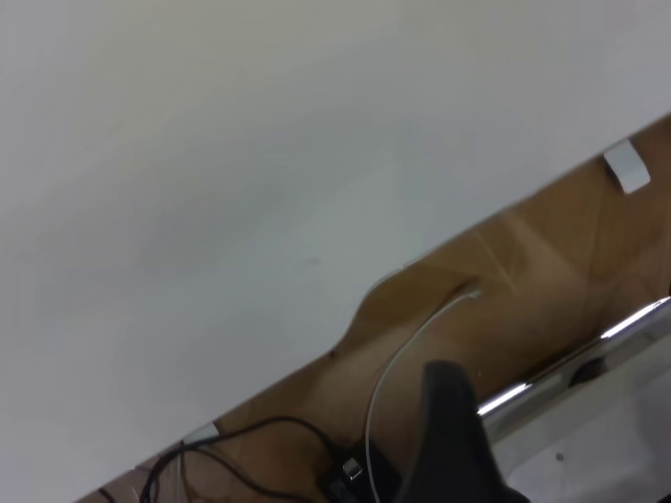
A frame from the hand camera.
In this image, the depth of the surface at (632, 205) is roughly 1347 mm.
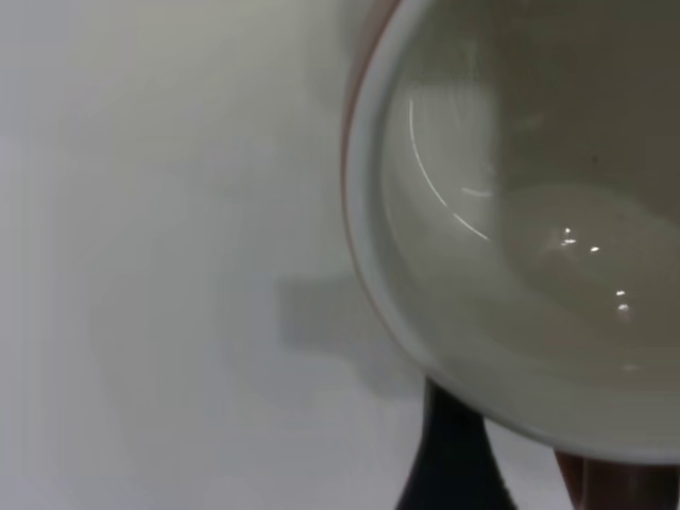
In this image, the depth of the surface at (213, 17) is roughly 185 mm.
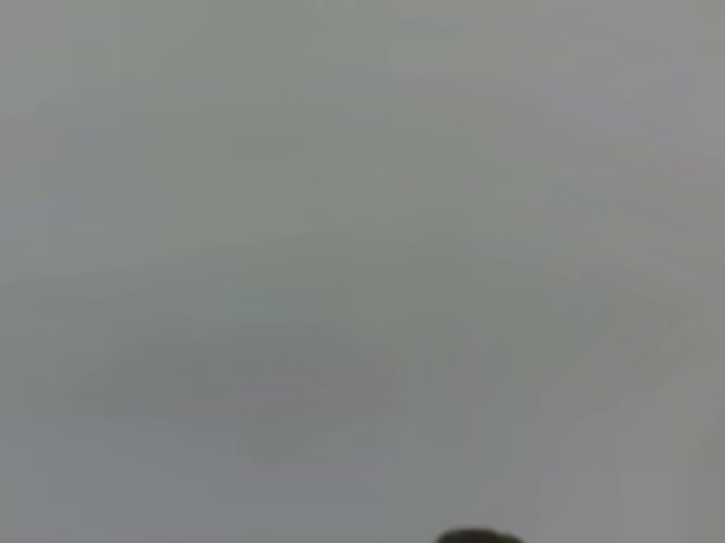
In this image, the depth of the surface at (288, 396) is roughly 498 mm.
